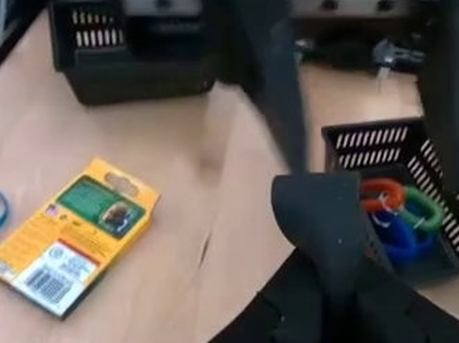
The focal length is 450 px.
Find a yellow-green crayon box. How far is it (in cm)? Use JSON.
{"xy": [54, 256], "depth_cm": 31.6}
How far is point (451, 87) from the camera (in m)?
0.130
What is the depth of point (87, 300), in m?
0.312
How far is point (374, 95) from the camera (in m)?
0.517
